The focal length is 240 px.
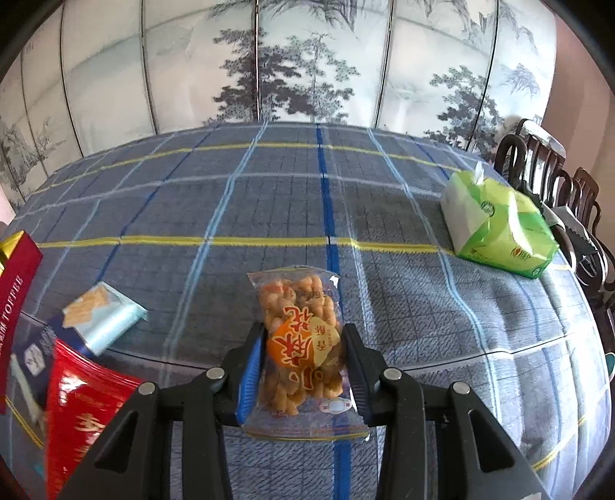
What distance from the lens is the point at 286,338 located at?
10.3 cm

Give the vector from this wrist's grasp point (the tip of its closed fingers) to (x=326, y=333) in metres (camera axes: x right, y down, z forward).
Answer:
(0.010, -0.006, -0.025)

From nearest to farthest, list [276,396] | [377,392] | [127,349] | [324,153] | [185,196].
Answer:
[377,392], [276,396], [127,349], [185,196], [324,153]

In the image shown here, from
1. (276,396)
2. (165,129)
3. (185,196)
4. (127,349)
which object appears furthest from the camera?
(165,129)

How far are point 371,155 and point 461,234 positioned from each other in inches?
7.85

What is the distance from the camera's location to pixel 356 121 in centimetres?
83.3

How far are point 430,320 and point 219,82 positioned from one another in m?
0.974

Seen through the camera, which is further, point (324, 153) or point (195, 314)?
point (324, 153)

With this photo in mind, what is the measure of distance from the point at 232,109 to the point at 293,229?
0.835 metres

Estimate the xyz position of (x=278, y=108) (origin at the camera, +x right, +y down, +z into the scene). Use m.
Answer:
(-0.094, -0.601, 0.756)

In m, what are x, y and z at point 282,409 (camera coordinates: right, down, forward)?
(-0.009, 0.065, 0.093)

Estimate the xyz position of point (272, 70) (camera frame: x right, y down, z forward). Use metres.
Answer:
(-0.110, -0.703, 0.630)

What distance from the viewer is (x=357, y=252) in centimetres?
18.6

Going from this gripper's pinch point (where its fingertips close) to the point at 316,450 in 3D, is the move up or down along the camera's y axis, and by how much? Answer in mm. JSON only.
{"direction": "down", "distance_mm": 59}

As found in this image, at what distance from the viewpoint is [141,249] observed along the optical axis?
7.07 inches

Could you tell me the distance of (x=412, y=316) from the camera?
14.6 centimetres

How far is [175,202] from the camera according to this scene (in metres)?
0.226

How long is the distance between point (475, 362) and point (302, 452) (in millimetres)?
119

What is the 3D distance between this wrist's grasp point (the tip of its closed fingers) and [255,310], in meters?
0.038

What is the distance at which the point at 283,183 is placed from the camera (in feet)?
0.820

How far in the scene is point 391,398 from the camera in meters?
0.068

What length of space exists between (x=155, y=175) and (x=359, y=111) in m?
0.852

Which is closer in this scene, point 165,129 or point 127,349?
point 127,349

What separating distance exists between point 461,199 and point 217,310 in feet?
0.763

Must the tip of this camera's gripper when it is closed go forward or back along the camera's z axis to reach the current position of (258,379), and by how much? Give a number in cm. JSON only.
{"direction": "back", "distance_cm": 3.7}

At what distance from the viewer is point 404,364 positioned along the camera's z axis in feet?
0.408
